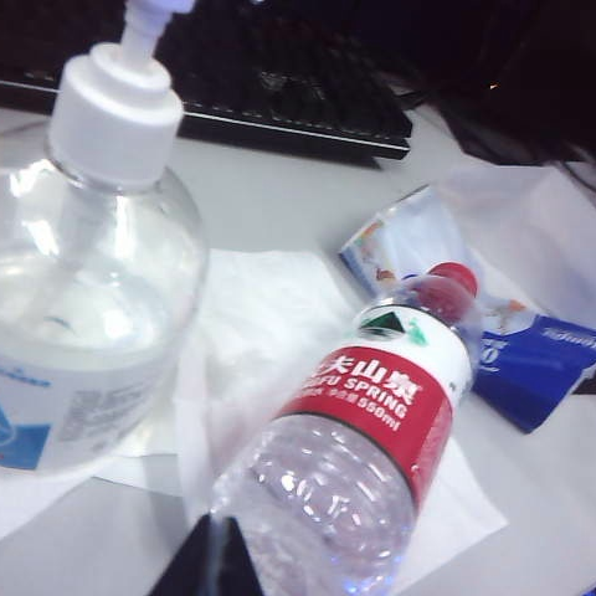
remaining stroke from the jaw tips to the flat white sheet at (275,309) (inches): 8
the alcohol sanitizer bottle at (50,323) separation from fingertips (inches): 3
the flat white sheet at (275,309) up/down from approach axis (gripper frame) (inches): down 3
